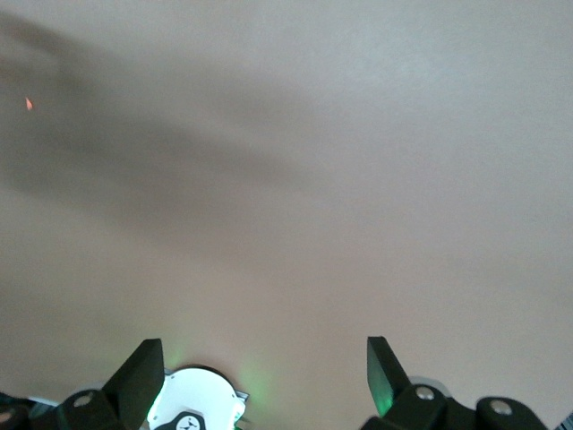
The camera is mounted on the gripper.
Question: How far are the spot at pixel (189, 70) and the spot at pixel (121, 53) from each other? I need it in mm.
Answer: 94 millimeters

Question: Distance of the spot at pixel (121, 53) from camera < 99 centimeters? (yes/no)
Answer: Yes

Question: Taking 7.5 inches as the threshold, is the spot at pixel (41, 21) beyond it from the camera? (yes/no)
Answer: Yes

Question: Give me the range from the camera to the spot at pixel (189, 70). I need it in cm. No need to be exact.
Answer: The depth is 46 centimeters.

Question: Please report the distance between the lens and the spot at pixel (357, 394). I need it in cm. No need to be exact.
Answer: I'd say 67 centimeters.

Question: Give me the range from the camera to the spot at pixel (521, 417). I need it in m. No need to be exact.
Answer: About 0.09 meters from the camera.

